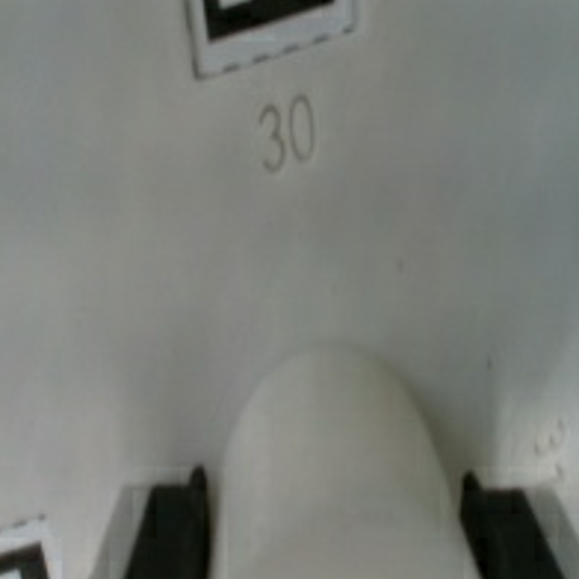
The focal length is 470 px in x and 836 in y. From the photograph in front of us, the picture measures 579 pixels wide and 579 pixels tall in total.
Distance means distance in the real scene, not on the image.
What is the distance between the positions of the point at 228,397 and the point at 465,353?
0.05 m

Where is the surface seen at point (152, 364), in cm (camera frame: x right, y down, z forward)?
(-2.6, 0.8, 8.9)

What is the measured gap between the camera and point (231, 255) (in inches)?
3.38

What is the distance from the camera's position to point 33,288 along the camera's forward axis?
86 millimetres

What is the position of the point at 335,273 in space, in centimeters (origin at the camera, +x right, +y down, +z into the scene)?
(0.9, -0.2, 8.7)

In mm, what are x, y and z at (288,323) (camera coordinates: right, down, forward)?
(0, 4, 89)

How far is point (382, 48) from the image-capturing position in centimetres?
8.0

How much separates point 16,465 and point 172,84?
0.05m

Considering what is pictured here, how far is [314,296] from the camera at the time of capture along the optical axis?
0.09 meters

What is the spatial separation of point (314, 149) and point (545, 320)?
49mm

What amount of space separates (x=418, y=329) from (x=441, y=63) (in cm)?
2.8

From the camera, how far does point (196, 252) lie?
0.09 meters

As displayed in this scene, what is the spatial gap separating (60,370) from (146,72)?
36mm

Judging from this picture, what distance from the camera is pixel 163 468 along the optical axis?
0.09 m

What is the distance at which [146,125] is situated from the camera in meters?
0.08

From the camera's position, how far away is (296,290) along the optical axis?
8.8cm

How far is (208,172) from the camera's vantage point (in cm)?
8.3

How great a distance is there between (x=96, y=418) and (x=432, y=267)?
6.6 centimetres
